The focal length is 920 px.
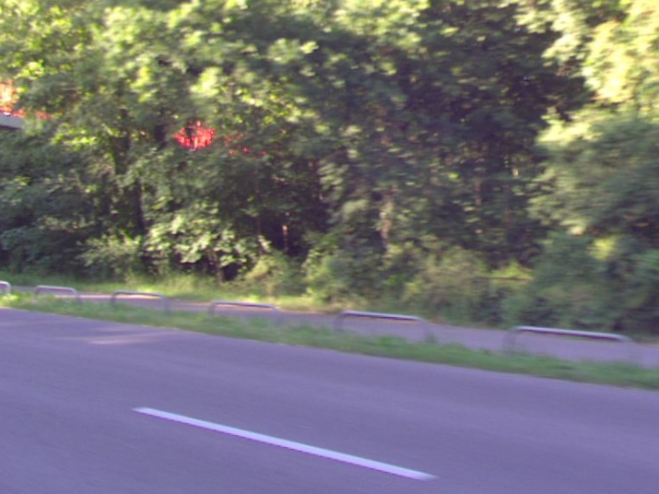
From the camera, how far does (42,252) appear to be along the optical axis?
86.4 ft

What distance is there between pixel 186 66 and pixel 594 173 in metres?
6.45

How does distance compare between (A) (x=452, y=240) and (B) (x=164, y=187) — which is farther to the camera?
(B) (x=164, y=187)

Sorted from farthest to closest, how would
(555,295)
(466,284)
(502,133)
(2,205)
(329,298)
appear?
(2,205) → (329,298) → (502,133) → (466,284) → (555,295)

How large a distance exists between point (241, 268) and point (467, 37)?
12944 millimetres

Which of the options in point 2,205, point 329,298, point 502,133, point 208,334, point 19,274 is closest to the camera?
point 208,334

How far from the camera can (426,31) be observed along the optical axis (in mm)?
15041

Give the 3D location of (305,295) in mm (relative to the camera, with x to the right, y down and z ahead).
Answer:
(-440, 963, 19390)

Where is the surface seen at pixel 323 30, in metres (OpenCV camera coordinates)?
(-0.06, -3.45, 15.04)

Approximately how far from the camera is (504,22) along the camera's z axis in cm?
1781

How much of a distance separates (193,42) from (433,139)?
5229mm

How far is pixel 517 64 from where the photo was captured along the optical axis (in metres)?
20.5

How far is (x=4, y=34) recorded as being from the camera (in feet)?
76.1

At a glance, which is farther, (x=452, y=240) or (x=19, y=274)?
(x=19, y=274)

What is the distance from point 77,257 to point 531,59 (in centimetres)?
1230

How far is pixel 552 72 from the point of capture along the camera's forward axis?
16462mm

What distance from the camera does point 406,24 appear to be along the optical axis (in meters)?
14.6

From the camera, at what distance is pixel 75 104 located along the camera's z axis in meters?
25.3

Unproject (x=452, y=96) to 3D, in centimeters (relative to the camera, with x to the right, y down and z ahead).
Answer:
(224, -266, 1644)

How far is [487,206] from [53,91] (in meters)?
12.1

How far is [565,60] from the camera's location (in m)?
15.8

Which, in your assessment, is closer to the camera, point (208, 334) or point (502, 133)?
point (208, 334)

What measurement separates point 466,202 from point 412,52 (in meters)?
2.62
